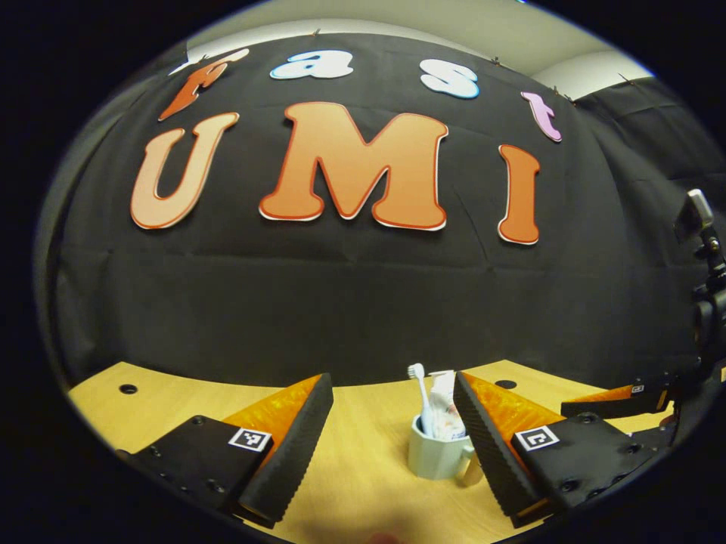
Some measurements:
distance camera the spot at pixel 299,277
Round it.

The range from the camera to the spot at pixel 299,277 is 46 cm.

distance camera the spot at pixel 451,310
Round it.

The range from the camera to the spot at pixel 451,310 is 53 cm.

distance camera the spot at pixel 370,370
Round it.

The range from the camera to the spot at pixel 370,370 is 49 cm.

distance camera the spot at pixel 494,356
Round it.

The range from the camera to the spot at pixel 494,356 is 57 cm.

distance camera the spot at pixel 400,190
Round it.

The range from the camera to the spot at pixel 400,190 is 49 cm.

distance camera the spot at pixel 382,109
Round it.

The range from the camera to the spot at pixel 382,109 is 49 cm.

